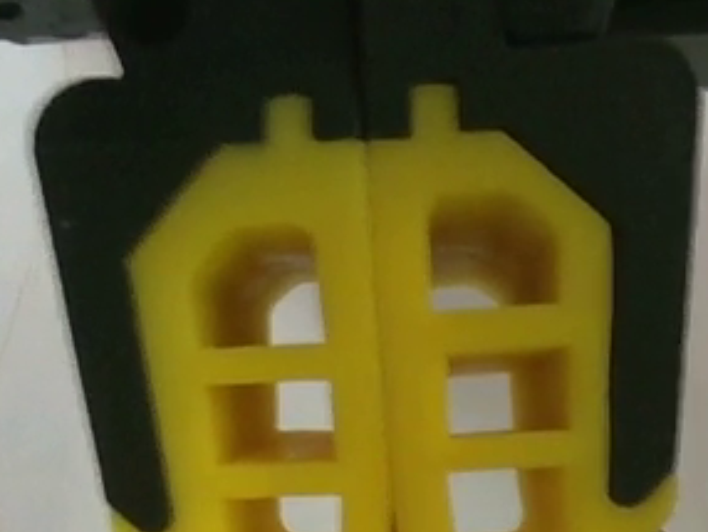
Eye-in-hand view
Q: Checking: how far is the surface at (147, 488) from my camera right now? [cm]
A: 8.4 cm
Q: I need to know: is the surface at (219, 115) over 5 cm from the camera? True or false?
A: True
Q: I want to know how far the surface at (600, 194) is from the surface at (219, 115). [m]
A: 0.031 m
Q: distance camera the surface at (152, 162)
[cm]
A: 8.0 cm
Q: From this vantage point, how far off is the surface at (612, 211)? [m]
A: 0.078 m
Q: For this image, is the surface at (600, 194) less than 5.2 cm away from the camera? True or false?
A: False
